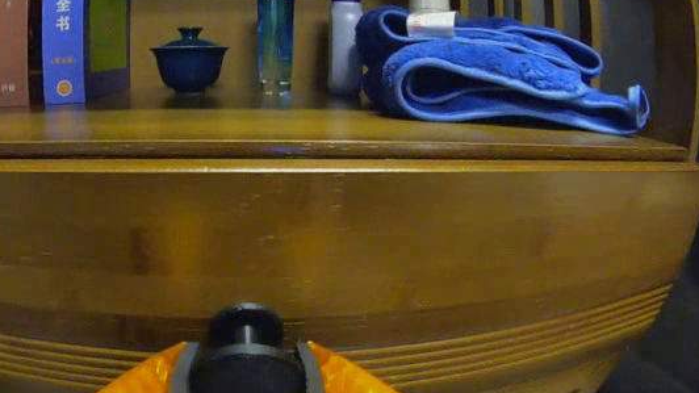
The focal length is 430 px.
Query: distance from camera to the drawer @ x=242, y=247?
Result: about 150mm
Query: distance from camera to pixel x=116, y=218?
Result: about 135mm
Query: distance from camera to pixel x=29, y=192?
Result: about 124mm
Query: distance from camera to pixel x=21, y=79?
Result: about 255mm
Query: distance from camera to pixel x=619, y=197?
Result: about 188mm
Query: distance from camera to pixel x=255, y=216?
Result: about 148mm
